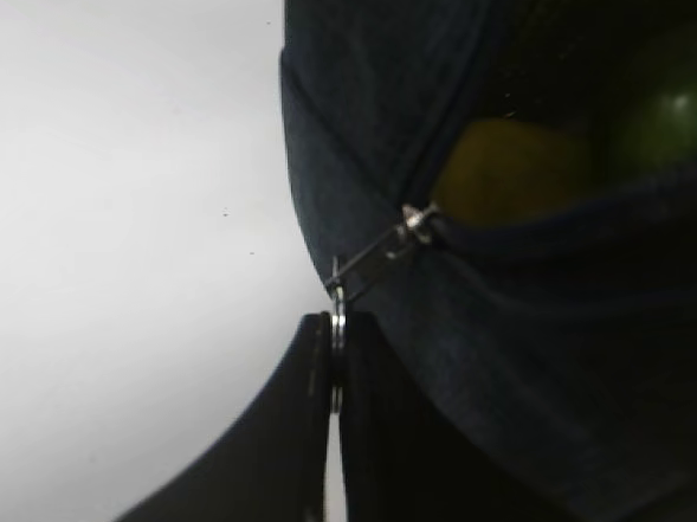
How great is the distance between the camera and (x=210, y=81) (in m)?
0.25

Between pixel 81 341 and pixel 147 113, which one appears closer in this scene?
pixel 81 341

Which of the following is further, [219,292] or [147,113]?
[147,113]

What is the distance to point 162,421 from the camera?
17.0 centimetres

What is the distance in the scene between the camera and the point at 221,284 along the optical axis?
7.71 inches

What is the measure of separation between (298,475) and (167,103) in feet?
0.69

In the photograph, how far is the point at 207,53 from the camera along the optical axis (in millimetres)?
262

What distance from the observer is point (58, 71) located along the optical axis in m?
0.26

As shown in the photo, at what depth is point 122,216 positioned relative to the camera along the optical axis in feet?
0.70

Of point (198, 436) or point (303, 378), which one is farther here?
point (198, 436)

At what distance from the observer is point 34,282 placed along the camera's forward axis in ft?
0.65

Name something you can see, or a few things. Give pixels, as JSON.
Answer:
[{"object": "dark green cucumber", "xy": [671, 118]}, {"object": "yellow pear", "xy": [499, 172]}]

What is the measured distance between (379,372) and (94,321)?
12.9 centimetres

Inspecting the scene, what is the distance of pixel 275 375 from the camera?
0.303 feet

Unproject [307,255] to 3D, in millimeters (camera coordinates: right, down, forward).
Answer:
(-14, -2, 202)

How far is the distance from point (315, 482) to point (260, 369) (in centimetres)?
11.5

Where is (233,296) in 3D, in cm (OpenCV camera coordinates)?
(-3.8, 1.2, 19.3)
